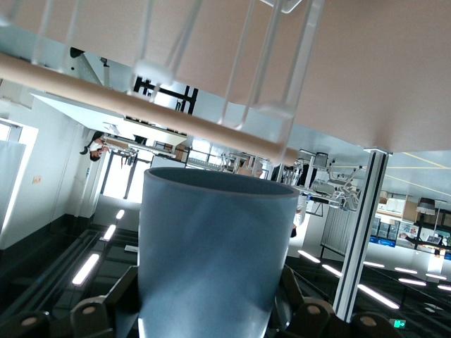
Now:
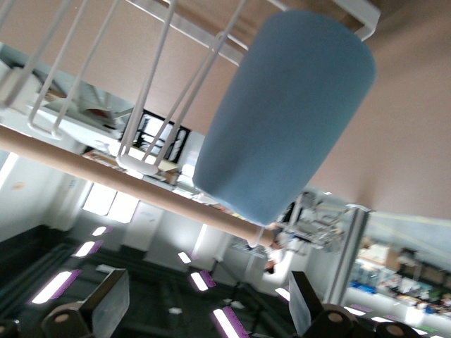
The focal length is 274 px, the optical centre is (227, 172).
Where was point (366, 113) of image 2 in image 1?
[380, 26]
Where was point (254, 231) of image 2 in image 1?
[276, 150]
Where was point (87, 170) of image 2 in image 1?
[100, 96]
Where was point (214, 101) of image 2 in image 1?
[217, 46]
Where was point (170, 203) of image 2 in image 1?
[188, 125]
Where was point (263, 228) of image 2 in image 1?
[284, 145]
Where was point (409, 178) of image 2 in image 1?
[429, 103]
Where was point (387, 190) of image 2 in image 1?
[405, 123]
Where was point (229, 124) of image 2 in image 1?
moved
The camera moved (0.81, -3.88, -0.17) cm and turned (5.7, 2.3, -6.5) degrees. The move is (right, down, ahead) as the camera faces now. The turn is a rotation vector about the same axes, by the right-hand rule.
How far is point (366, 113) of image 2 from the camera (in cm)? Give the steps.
In image 1: (380, 26)
Lens distortion: small
Corrected for the turn = (380, 26) rotated by (-5.7, -2.3, 6.5) degrees = (373, 78)
Disparity in y = 78 − 113 = -35 px
Pixels from centre = 78 − 172 = -94 px
Depth = (focal length × move down − pixels from centre × move ahead) ÷ disparity = (274 × (-3.88) − (-94) × (-0.17)) ÷ (-35) = (-1063.12 − 15.98) ÷ (-35) = -1079.1 ÷ (-35) = 30.8 cm
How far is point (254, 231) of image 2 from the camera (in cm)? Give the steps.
In image 1: (276, 150)
Lens distortion: small
Corrected for the turn = (276, 150) rotated by (-5.7, -2.3, 6.5) degrees = (265, 182)
Disparity in y = 182 − 231 = -49 px
Pixels from centre = 182 − 172 = 10 px
Depth = (focal length × move down − pixels from centre × move ahead) ÷ disparity = (274 × (-3.88) − 10 × (-0.17)) ÷ (-49) = (-1063.12 − (-1.7)) ÷ (-49) = -1061.42 ÷ (-49) = 21.7 cm
